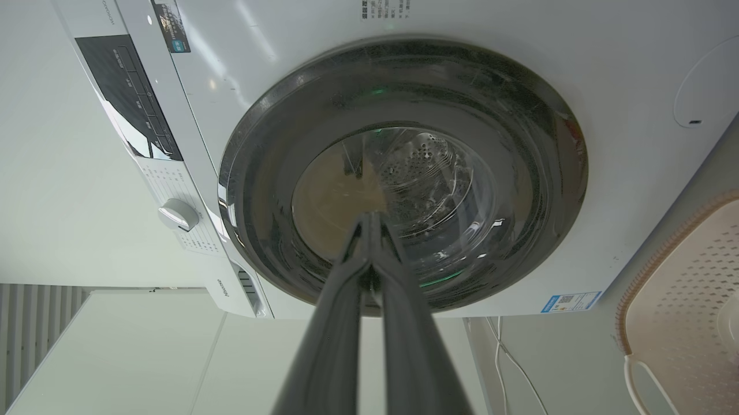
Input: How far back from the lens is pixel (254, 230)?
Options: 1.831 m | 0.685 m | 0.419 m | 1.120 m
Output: 0.419 m
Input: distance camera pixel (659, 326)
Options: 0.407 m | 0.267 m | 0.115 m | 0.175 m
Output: 0.407 m
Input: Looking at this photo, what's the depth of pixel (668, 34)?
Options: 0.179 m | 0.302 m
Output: 0.302 m
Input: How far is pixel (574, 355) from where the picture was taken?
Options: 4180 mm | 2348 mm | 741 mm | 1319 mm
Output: 741 mm
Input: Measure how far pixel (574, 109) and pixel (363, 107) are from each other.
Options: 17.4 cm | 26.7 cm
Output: 26.7 cm
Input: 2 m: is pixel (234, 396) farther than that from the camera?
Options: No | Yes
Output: No
